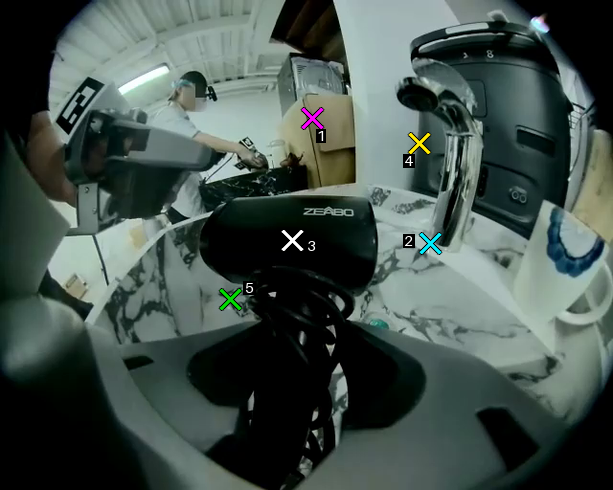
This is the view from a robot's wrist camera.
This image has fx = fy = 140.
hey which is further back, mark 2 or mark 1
Mark 1 is further away.
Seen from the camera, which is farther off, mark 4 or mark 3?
Mark 4 is the more distant one.
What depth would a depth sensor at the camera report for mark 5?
0.273 metres or so.
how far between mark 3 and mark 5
approx 0.264 metres
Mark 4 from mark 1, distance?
The distance is about 0.436 metres.
